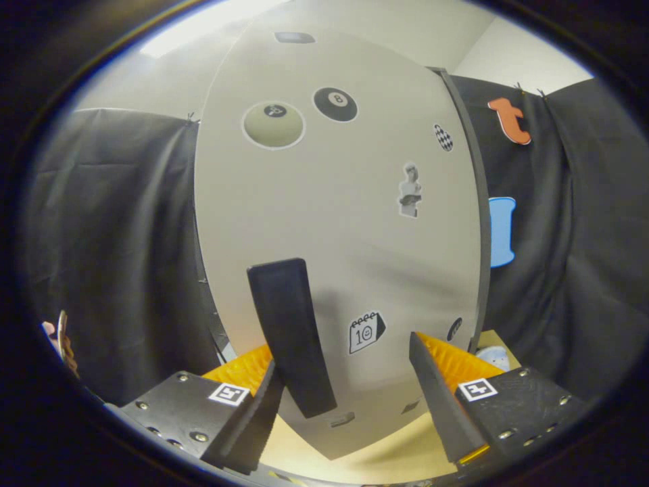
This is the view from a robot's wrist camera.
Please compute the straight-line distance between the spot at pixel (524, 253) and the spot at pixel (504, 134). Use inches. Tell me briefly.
24.0 inches
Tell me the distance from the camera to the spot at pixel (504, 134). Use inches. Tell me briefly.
It's 22.9 inches away.
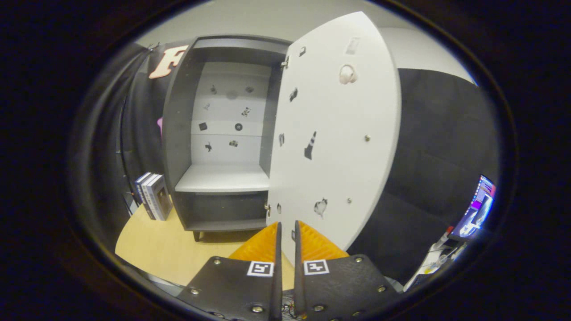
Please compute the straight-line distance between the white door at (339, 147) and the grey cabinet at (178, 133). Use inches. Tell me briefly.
21.1 inches
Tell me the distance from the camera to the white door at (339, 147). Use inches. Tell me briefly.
It's 8.6 inches away.
